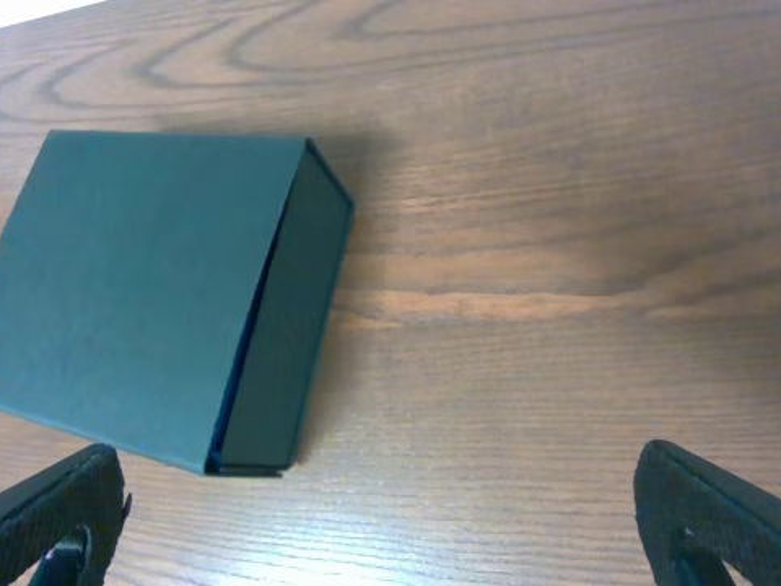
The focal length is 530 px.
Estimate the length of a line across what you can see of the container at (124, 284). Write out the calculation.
True span ~ 21.3 cm
Edge pixels: (3, 228), (325, 329)
Span in pixels = sqrt((325 - 3)**2 + (329 - 228)**2) = 337 px
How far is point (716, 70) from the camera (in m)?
0.324
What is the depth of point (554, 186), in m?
0.330
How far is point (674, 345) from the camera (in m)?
0.283
